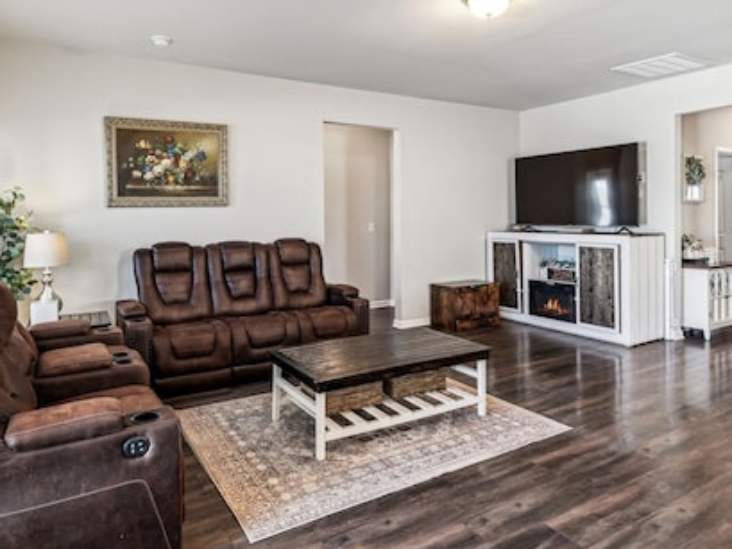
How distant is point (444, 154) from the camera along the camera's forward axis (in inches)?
244

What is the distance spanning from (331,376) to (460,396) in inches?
39.7

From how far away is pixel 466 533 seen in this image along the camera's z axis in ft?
7.33

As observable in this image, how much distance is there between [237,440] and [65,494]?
4.45ft

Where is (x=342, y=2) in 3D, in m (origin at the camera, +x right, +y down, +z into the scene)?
(-0.15, -1.74, 3.13)

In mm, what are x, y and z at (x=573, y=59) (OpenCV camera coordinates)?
(1807, -1895, 4501)

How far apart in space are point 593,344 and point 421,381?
274 cm

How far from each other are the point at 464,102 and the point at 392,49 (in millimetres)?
2344

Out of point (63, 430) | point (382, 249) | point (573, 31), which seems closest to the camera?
point (63, 430)

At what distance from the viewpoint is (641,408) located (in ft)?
11.8

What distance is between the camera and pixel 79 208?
407 centimetres

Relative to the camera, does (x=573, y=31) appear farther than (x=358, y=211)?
No

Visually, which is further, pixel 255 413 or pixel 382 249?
pixel 382 249

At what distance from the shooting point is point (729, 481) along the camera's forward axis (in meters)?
2.69

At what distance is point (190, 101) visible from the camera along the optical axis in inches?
176

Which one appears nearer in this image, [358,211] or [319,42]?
[319,42]

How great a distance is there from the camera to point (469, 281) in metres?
6.35

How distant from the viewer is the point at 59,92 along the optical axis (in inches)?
153

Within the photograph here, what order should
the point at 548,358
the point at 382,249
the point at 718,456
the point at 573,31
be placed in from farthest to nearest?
the point at 382,249 → the point at 548,358 → the point at 573,31 → the point at 718,456

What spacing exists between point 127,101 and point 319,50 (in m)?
1.72

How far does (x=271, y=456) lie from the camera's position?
281cm

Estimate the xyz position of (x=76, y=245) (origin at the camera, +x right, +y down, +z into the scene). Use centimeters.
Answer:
(-242, -24, 409)

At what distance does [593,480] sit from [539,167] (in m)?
4.40
